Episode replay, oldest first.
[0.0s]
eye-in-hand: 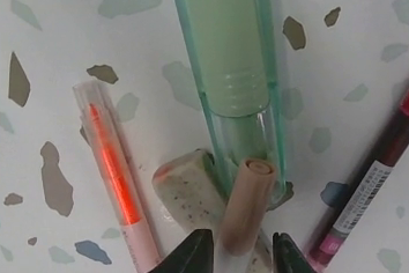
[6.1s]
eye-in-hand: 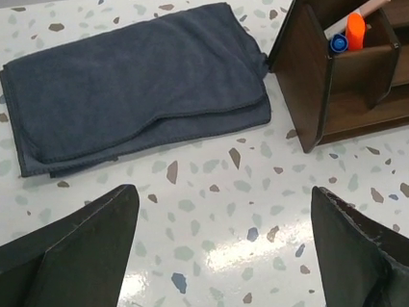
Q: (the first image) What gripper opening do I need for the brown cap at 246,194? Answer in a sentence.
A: The brown cap at 246,194 is roughly 1.2 centimeters across.
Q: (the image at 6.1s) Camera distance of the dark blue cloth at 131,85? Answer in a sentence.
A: Along the camera's viewing axis, the dark blue cloth at 131,85 is 45.3 centimeters out.
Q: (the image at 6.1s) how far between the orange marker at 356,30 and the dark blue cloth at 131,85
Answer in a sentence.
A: A straight line from the orange marker at 356,30 to the dark blue cloth at 131,85 would be 26.5 centimeters long.
